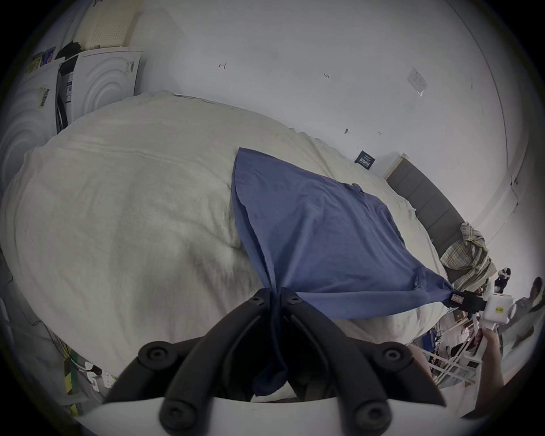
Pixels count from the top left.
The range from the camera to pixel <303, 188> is 40cm.
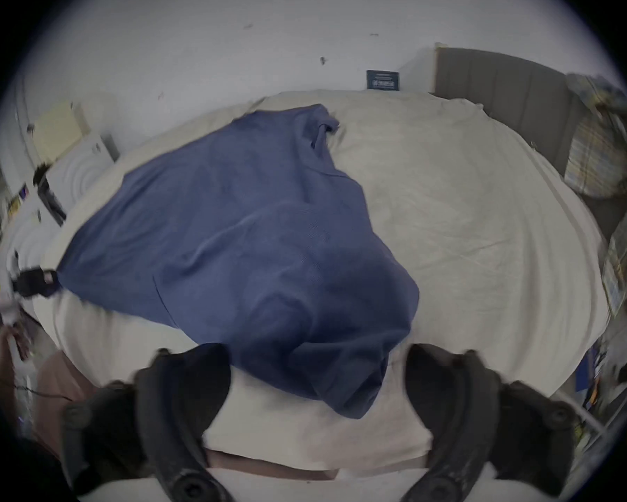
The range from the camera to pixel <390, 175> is 23cm.
